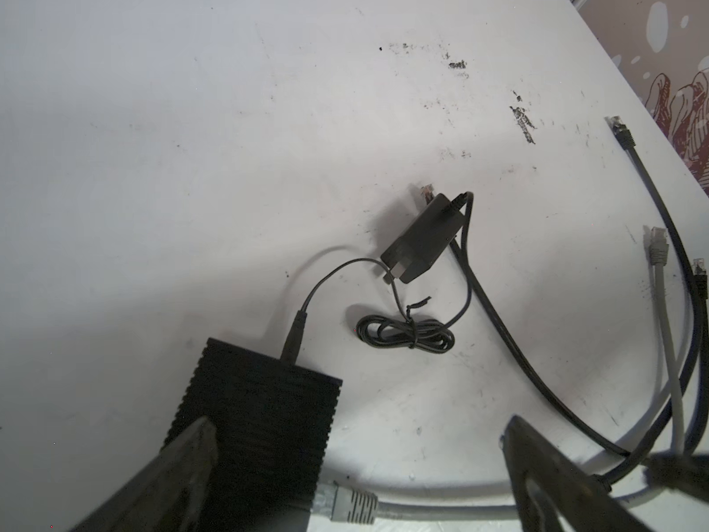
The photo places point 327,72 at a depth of 25 centimeters.
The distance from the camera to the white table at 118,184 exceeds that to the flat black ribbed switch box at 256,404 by 4 centimeters.
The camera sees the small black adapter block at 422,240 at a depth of 18 centimeters.
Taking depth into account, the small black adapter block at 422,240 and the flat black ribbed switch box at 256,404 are 12 centimeters apart.
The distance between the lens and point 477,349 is 21 centimeters.
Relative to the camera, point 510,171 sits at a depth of 29 centimeters.
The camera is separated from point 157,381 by 15 centimeters.
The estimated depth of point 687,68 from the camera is 44 centimeters.
